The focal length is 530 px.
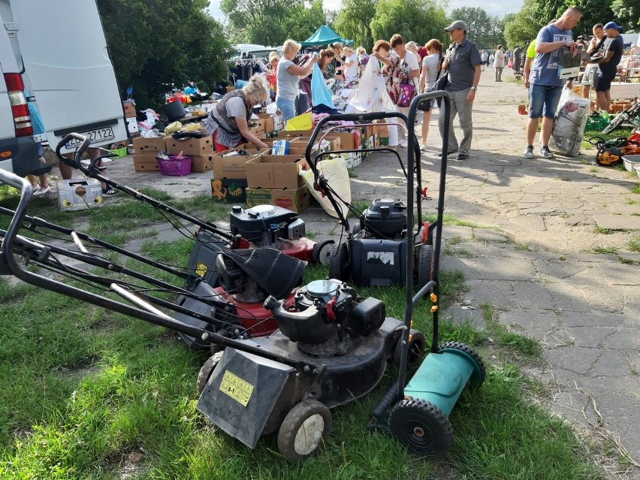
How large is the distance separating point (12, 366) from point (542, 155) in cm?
731

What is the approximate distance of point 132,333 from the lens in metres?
3.37

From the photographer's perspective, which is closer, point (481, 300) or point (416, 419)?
point (416, 419)

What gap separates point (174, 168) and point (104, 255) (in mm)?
3434

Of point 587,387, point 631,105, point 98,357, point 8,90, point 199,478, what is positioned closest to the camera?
point 199,478

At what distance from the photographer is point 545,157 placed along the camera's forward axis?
25.8ft

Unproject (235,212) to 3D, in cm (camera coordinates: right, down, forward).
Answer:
(-61, -19, 383)

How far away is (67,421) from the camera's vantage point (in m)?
2.57

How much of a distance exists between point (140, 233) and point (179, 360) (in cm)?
265

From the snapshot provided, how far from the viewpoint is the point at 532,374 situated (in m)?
2.80

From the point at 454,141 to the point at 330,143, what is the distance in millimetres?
2497

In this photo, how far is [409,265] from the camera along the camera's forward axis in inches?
83.4

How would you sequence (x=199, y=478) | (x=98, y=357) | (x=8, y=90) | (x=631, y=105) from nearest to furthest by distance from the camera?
(x=199, y=478) < (x=98, y=357) < (x=8, y=90) < (x=631, y=105)

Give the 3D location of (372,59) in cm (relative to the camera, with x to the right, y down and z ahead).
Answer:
(87, -301, 888)

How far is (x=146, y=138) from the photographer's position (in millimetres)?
8391

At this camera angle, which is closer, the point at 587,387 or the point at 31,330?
the point at 587,387

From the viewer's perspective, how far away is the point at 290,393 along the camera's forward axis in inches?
87.1

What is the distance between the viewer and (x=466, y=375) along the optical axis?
2.50 m

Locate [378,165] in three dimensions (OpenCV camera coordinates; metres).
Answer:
(0.90, -1.14, 8.18)

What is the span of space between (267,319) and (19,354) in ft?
5.12

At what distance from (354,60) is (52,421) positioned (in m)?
11.9

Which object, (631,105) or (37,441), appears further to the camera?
(631,105)

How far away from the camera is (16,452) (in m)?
2.39
